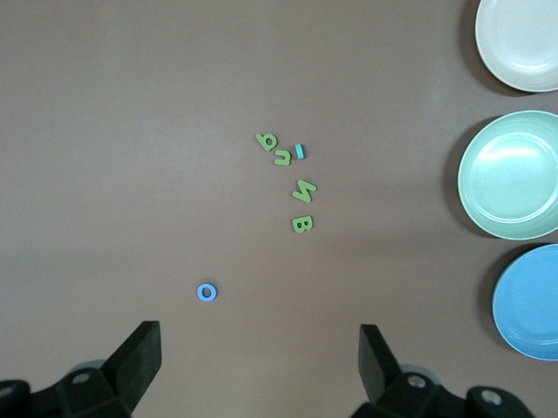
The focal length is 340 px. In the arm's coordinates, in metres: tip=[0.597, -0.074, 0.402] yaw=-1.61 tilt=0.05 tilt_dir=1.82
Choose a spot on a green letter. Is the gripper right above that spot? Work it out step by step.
Green letter: pixel (305, 186)
Spot straight below the gripper: (288, 224)
Error right in the picture: about 0.030 m
Error up in the picture: about 0.063 m
Picture right, in the arm's axes = (cos(yaw), sin(yaw)) = (cos(-1.61), sin(-1.61)) = (-0.039, -0.999)
Picture up, in the arm's axes = (-sin(yaw), cos(yaw)) = (0.999, -0.039)
Move = error right * picture right + error up * picture up = 0.030 * (-0.039, -0.999) + 0.063 * (0.999, -0.039) = (0.062, -0.032) m
Goal = tip + move = (0.597, -0.074) + (0.062, -0.032) = (0.659, -0.106) m
Distance to move = sqrt(0.062^2 + (-0.032)^2) = 0.070 m
Lined up (within 0.02 m)? 0.070 >= 0.02, so no
